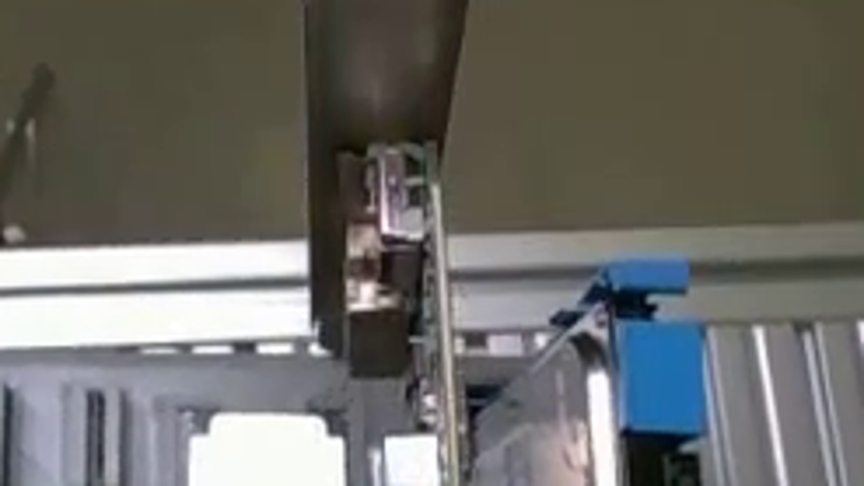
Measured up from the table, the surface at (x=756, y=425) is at 0.00 m.
